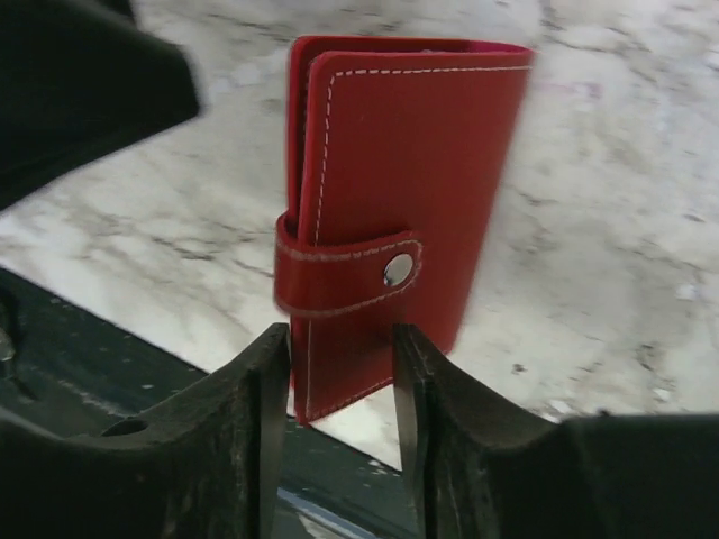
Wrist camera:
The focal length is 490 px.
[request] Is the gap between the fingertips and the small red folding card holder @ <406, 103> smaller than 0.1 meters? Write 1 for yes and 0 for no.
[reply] 1
